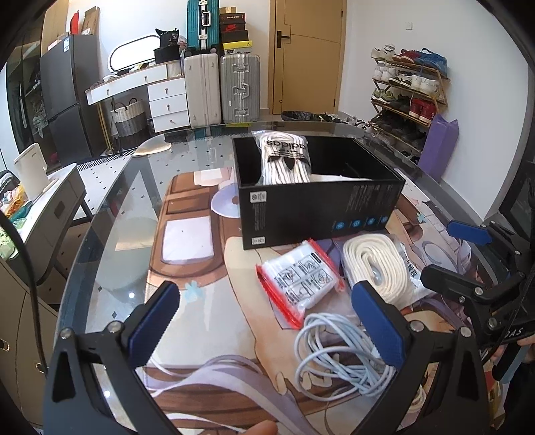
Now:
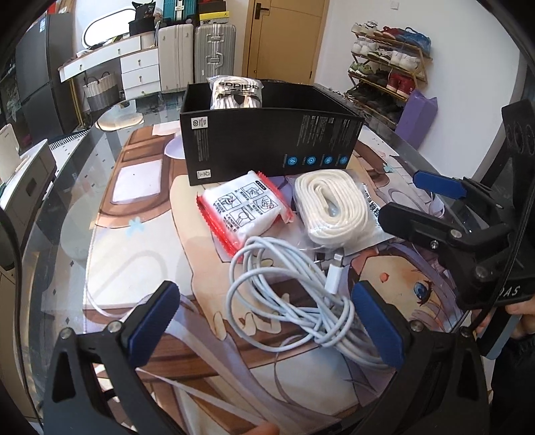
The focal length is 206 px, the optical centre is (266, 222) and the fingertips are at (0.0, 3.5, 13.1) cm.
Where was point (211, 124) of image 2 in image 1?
[269, 198]
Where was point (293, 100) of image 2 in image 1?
[337, 156]
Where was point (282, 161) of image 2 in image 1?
[331, 226]
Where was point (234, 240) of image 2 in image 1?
[295, 312]
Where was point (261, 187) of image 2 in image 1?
[316, 260]
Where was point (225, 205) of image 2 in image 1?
[286, 280]
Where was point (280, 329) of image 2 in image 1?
[331, 383]
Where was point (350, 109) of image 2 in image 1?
[391, 167]
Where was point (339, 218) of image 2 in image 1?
[383, 286]
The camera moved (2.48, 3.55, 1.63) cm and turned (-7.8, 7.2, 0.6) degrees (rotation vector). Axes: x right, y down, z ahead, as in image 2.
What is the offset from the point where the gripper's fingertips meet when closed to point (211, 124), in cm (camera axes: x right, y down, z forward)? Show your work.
Match in image 1: (269, 198)
Lens distortion: too large to triangulate
Estimated depth ≈ 14.3 cm
Right of the camera ≈ -4.3 cm
Down from the camera ≈ -7.6 cm
Offset = (right, down, depth) − fingertips = (-4.3, -7.6, 14.3) − (0.0, 3.5, 13.1) = (-4.3, -11.1, 1.2) cm
Would closing now pinch that exact spot? no
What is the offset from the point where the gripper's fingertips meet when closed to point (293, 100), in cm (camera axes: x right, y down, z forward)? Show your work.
Match in image 1: (337, 156)
Lens distortion: too large to triangulate
Estimated depth ≈ 25.2 cm
Right of the camera ≈ 3.8 cm
Down from the camera ≈ -17.1 cm
Offset = (right, down, depth) − fingertips = (3.8, -17.1, 25.2) − (0.0, 3.5, 13.1) = (3.8, -20.6, 12.1) cm
Would closing now pinch that exact spot? no
